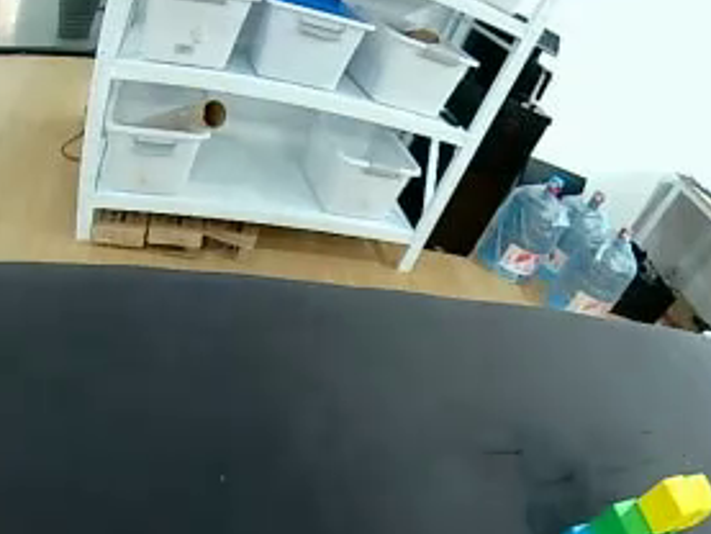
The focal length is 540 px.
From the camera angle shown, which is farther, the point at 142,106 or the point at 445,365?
the point at 142,106

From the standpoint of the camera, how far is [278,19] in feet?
4.228

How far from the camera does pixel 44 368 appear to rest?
30.4 centimetres

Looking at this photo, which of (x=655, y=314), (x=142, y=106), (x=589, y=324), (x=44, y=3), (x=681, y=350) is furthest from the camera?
(x=44, y=3)

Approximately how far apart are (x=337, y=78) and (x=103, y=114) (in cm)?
64.0

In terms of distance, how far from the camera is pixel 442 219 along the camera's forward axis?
204.5cm

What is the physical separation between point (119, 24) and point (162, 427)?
1202mm

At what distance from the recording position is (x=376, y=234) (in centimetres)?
181.5

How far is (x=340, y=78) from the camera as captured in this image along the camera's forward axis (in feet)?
5.272

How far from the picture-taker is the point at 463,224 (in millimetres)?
2084

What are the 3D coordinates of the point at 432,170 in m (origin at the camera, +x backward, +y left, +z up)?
(-1.875, -0.265, 0.344)

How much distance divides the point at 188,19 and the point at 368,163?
0.724 metres

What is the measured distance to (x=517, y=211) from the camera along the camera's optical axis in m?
2.113

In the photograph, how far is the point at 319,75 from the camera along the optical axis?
1.424 meters

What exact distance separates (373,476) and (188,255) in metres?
1.376

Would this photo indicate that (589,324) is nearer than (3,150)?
Yes

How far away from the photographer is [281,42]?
4.368ft

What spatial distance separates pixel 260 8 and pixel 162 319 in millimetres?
1231

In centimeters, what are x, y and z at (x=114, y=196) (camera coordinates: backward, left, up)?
(-144.3, 68.6, 22.8)

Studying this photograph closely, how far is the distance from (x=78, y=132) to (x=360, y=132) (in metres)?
1.143

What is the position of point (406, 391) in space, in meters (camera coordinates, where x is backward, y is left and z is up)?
(-0.410, -0.040, -0.096)

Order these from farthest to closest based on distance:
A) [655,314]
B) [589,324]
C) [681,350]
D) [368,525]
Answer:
[655,314], [681,350], [589,324], [368,525]

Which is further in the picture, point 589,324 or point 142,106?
point 142,106
